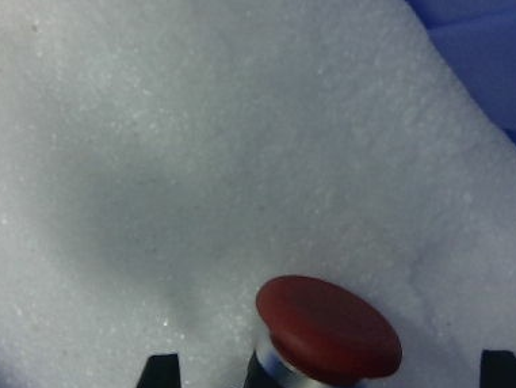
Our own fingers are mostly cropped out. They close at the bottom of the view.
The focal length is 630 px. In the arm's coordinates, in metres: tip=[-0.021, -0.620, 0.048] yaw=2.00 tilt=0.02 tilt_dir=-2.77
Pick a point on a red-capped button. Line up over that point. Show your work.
Red-capped button: pixel (327, 331)
Where the gripper would land: (327, 379)
Error right in the image ≈ -0.001 m
Error up in the image ≈ 0.017 m
Image right, in the arm's axes = (cos(yaw), sin(yaw)) = (cos(2.00), sin(2.00)) = (-0.416, 0.909)
Image up, in the arm's axes = (-sin(yaw), cos(yaw)) = (-0.909, -0.416)
Move = error right × image right + error up × image up = -0.001 × (-0.416, 0.909) + 0.017 × (-0.909, -0.416) = (-0.015, -0.008) m
Target = tip + move = (-0.021, -0.620) + (-0.015, -0.008) = (-0.036, -0.628) m
Distance to move = √((-0.015)² + (-0.008)²) = 0.017 m
Already lined up (within 0.02 m)? 0.017 < 0.02, so yes
